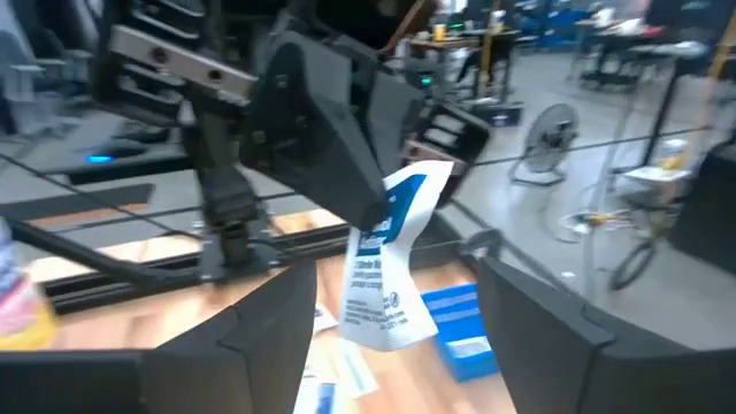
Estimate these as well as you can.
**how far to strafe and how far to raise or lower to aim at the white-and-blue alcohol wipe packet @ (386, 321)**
left by 0.5 cm; down by 0.4 cm

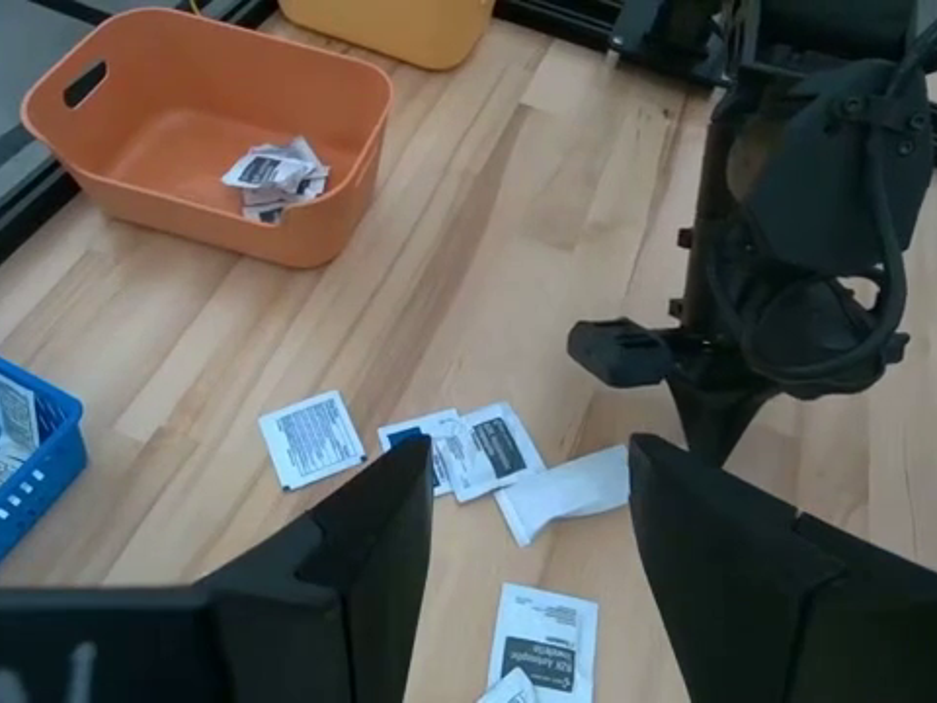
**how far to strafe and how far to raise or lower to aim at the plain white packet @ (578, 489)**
right by 4.8 cm; down by 14.4 cm

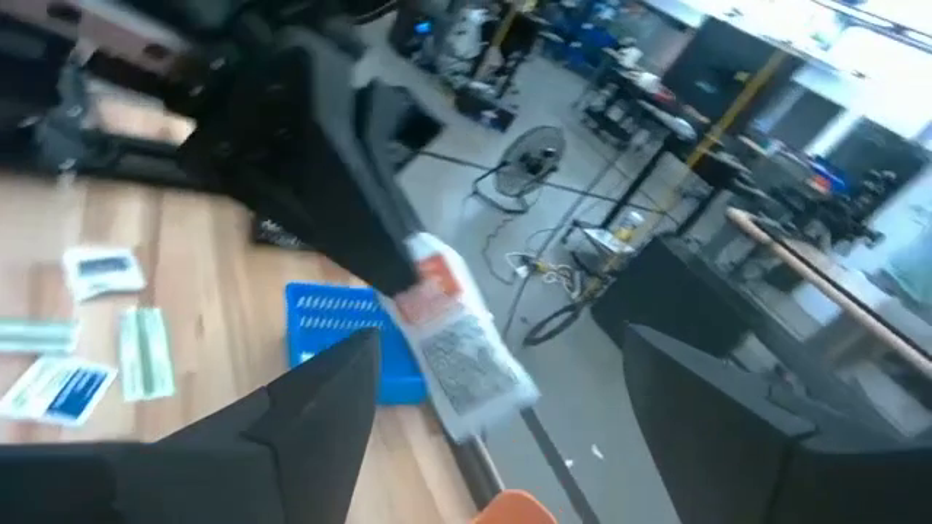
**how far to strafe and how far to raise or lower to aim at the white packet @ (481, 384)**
left by 0.5 cm; down by 3.0 cm

